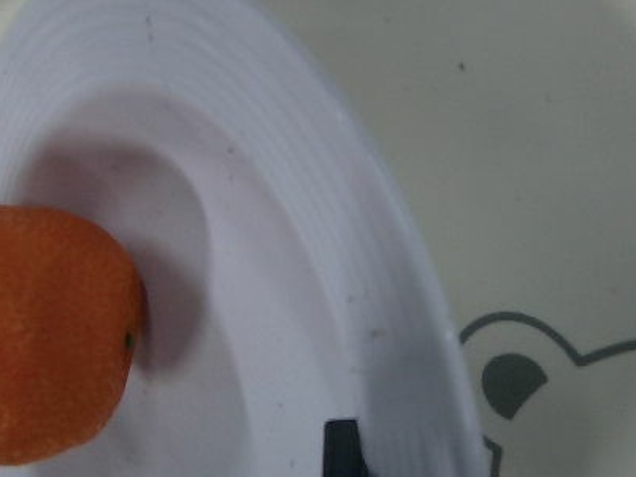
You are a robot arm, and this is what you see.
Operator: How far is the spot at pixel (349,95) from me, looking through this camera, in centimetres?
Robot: 18.3 cm
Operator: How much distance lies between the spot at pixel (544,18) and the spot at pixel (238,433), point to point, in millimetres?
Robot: 139 mm
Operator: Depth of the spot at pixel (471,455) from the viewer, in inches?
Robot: 5.2 in
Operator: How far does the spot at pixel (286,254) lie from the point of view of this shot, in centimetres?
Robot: 18.2 cm
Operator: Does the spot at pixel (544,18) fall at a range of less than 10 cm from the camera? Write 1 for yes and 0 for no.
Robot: 0
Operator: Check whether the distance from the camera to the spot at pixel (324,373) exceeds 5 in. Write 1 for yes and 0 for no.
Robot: 1
